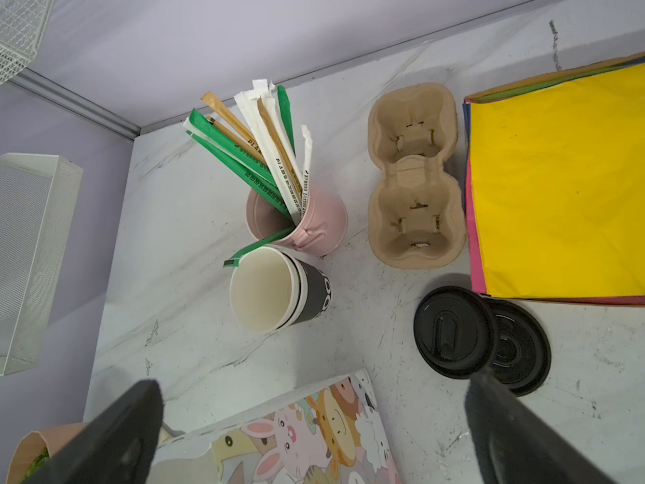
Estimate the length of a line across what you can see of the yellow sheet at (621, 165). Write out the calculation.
Real size ~ 21.5 cm
Edge pixels: (619, 58), (624, 303)
Size in the image = sqrt((624 - 619)**2 + (303 - 58)**2) = 245 px
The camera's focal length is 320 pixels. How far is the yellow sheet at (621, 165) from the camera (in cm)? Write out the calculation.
Distance = focal length * real size / size in the image = 320 * 21.5 / 245 = 28.1 cm
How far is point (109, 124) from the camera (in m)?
0.767
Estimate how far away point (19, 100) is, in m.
0.636
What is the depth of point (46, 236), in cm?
52.8
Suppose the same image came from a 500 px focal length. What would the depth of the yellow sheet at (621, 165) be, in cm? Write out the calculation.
Distance = focal length * real size / size in the image = 500 * 21.5 / 245 = 43.9 cm
